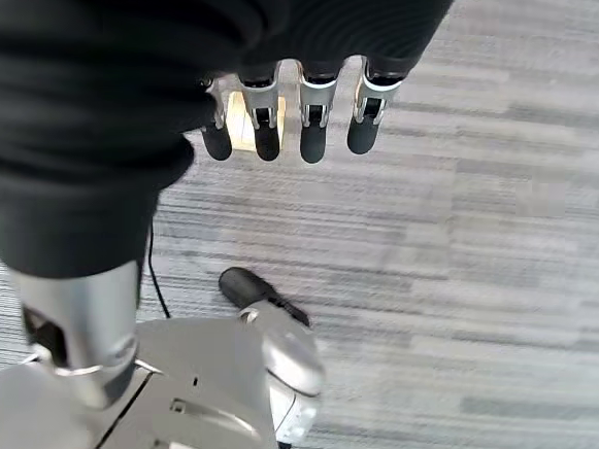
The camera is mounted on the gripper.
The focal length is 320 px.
Seen from the camera, the point at [426, 237] lies at a depth of 60.0 centimetres.
The camera is separated from the point at [236, 152] by 58.4 centimetres.
The point at [496, 180] is at a depth of 61.1 centimetres.
